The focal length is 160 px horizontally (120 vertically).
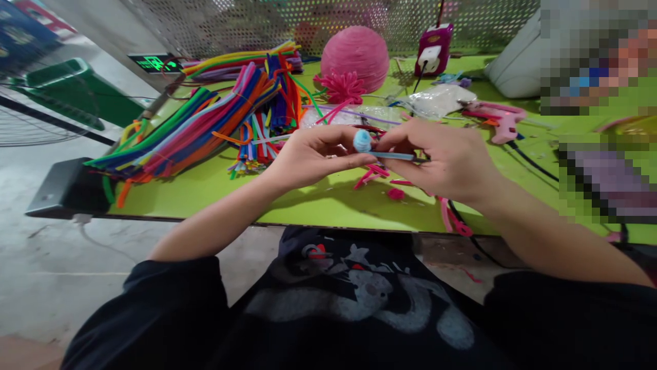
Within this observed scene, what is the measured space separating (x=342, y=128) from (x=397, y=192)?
0.162 meters

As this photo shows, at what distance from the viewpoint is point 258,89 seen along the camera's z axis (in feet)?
0.966

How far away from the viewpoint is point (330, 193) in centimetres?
26.8

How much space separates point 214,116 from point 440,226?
43.9 centimetres

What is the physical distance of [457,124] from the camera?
0.332 m

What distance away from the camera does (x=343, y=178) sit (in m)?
0.282

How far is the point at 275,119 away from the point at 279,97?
0.253ft

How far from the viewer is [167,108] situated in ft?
1.373

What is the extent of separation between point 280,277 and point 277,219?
0.099 meters

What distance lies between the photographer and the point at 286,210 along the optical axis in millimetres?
257

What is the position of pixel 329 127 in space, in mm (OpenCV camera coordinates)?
(-2, -74, 154)

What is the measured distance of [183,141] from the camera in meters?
0.278

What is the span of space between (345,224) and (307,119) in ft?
0.938

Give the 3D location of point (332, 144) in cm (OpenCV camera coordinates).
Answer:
(0.1, -6.9, 20.0)

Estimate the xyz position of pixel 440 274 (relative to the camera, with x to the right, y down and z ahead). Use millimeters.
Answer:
(640, 686, 946)

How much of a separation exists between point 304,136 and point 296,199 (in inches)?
5.85

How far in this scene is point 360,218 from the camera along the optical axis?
9.65 inches

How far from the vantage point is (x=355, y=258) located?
0.951 feet
